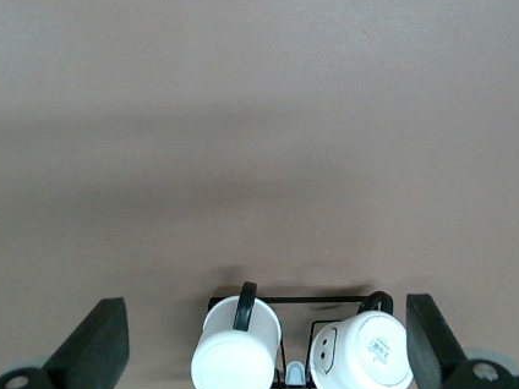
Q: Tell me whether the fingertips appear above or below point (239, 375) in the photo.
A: above
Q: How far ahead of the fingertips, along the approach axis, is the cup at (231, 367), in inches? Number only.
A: 10.9
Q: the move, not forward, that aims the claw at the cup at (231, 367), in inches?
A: left 2.1 and down 8.1
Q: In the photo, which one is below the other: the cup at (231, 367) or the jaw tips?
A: the cup at (231, 367)
